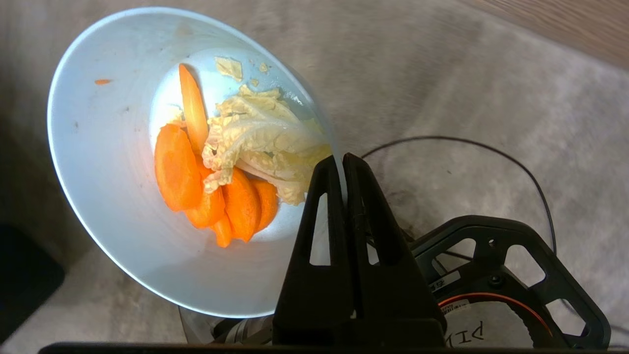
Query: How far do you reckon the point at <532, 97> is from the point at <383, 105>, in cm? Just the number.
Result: 30.0
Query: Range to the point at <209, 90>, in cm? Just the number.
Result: 13.8
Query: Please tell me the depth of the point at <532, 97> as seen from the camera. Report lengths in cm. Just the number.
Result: 63.5
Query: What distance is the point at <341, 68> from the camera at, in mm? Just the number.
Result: 665
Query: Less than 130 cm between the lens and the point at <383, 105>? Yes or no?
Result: yes
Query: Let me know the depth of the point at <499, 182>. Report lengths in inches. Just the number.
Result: 27.0
